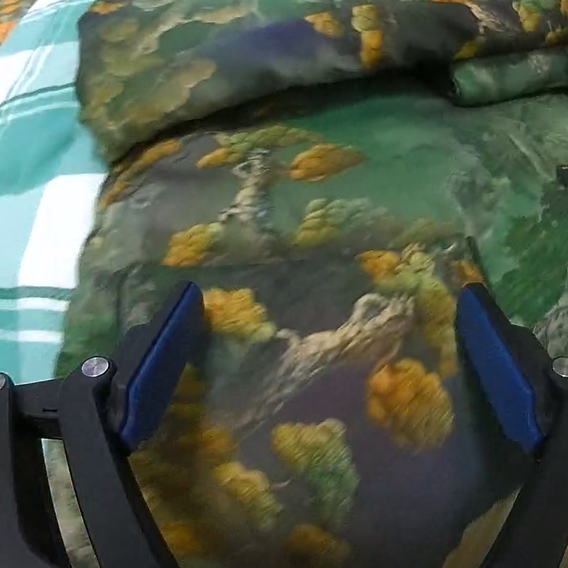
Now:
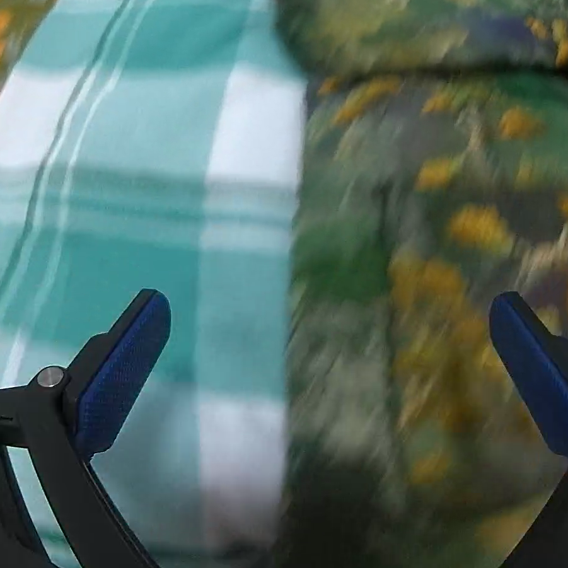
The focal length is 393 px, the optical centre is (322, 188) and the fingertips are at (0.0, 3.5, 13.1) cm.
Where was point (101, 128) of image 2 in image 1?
out of view
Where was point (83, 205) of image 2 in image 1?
out of view
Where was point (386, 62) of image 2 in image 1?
[131, 123]
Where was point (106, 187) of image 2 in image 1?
out of view
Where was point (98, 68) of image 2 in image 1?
out of view
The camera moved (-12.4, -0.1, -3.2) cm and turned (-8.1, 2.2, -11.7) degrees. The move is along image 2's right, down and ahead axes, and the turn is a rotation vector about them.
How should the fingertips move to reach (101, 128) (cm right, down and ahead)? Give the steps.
Same point in image 1: out of view, so can't triangulate
Depth by eye ≈ 21.2 cm
Right of the camera ≈ -13.6 cm
Down from the camera ≈ -3.7 cm
Offset = (right, down, depth) - fingertips = (-13.6, -3.7, 21.2) - (0.0, 3.5, 13.1) = (-13.6, -7.2, 8.1) cm
Is that point where the fingertips would close? no
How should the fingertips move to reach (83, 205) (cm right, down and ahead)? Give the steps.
Same point in image 1: out of view, so can't triangulate
Depth by eye ≈ 18.7 cm
Right of the camera ≈ -13.2 cm
Down from the camera ≈ 0.9 cm
Offset = (right, down, depth) - fingertips = (-13.2, 0.9, 18.7) - (0.0, 3.5, 13.1) = (-13.2, -2.6, 5.6) cm
Is that point where the fingertips would close? no
